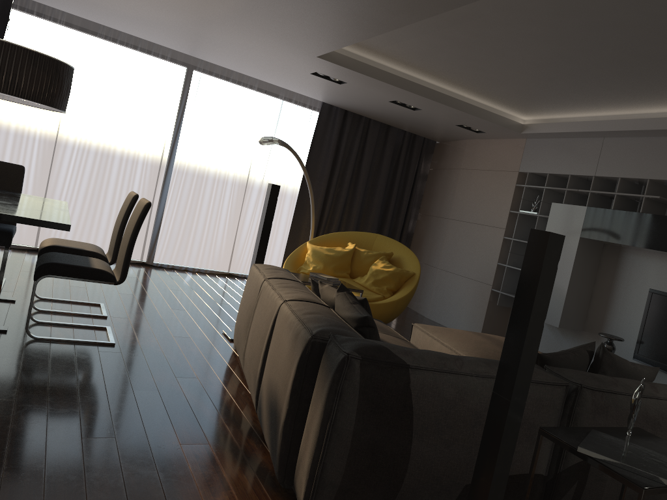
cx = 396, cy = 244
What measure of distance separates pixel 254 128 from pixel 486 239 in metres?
3.32

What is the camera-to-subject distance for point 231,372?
372 centimetres

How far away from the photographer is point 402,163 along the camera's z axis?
331 inches

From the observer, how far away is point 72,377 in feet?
10.0

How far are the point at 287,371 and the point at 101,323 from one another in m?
2.36

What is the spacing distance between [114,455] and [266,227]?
2.43m

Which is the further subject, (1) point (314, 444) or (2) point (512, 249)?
(2) point (512, 249)

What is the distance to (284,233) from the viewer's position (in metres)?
7.91

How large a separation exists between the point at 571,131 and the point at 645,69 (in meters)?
1.71

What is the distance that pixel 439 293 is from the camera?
304 inches

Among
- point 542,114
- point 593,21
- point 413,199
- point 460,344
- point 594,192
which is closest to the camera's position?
point 593,21

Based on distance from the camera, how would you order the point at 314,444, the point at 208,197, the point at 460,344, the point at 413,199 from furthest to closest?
the point at 413,199 → the point at 208,197 → the point at 460,344 → the point at 314,444

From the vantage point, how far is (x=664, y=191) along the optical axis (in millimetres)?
5442

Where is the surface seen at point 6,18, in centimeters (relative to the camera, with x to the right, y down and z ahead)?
(-382, -222, 562)

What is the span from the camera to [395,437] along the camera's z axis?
84.5 inches

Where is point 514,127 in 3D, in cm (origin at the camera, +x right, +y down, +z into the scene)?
(135, -133, 652)

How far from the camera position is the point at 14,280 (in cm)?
484

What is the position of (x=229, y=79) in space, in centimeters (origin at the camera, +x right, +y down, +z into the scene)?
(-210, -208, 720)

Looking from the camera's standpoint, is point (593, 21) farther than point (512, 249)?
No

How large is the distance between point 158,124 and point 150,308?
109 inches

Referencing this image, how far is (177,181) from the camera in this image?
7.02 m

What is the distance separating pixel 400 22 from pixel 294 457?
111 inches

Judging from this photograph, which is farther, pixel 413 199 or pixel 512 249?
pixel 413 199
